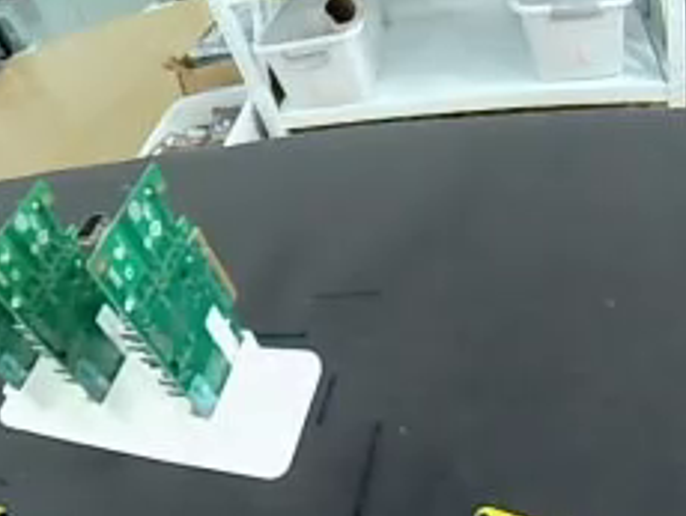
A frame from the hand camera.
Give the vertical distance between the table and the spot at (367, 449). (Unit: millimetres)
0 mm
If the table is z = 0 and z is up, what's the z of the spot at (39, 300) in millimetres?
104 mm
